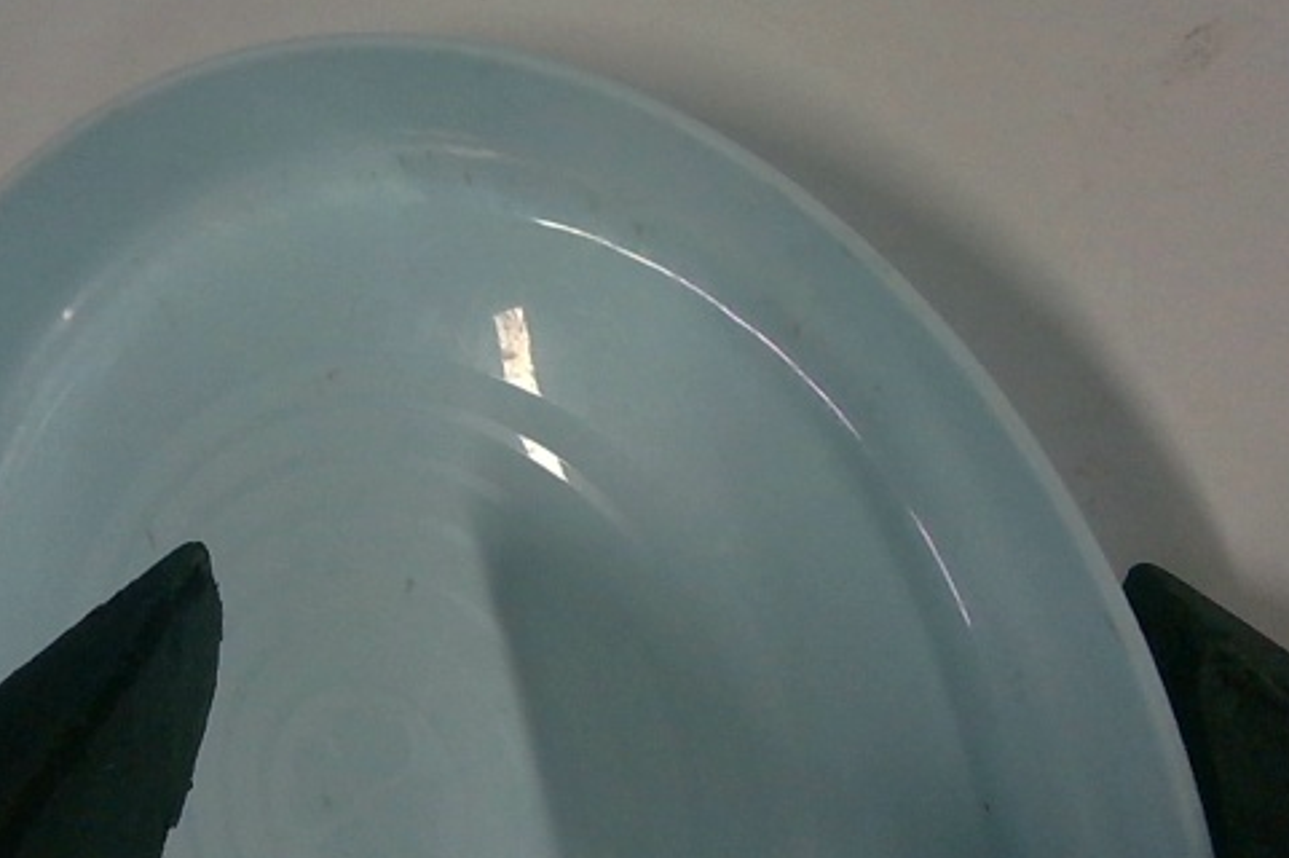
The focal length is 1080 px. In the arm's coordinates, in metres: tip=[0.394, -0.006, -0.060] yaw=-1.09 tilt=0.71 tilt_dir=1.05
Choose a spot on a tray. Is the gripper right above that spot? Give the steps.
Tray: pixel (497, 567)
Where the gripper would land: (715, 569)
Offset right in the image ≈ -0.027 m
Offset up in the image ≈ -0.002 m
Image right, in the arm's axes = (cos(yaw), sin(yaw)) = (cos(-1.09), sin(-1.09)) = (0.462, -0.887)
Image up, in the arm's axes = (-sin(yaw), cos(yaw)) = (0.887, 0.462)
Move = offset right * image right + offset up * image up = -0.027 * (0.462, -0.887) + (-0.002) * (0.887, 0.462) = (-0.014, 0.023) m
Target = tip + move = (0.394, -0.006) + (-0.014, 0.023) = (0.380, 0.017) m
Distance to move = sqrt((-0.014)^2 + 0.023^2) = 0.027 m
Lined up (within 0.02 m)? 0.027 >= 0.02, so no
